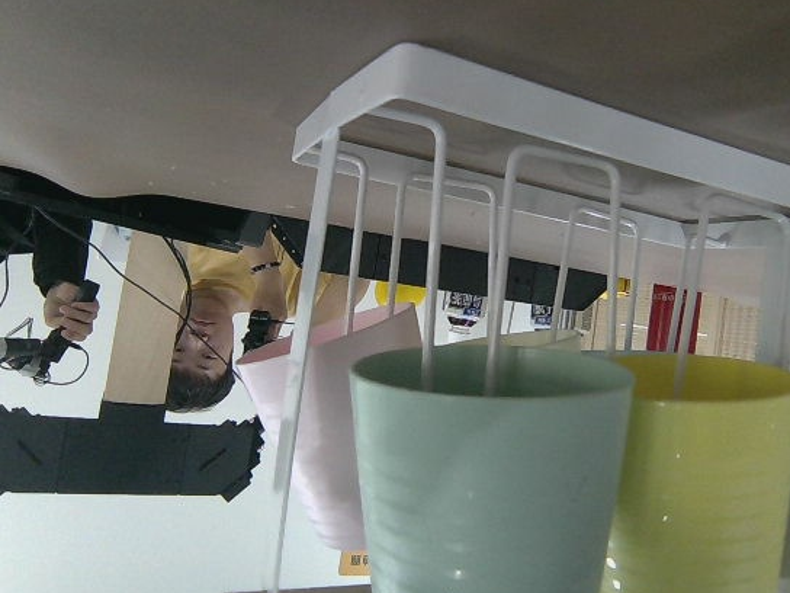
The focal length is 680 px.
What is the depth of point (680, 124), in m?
0.206
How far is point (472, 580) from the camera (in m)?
0.153
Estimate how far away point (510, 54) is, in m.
0.171
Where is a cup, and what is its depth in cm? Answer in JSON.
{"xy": [488, 493], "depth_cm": 14.9}
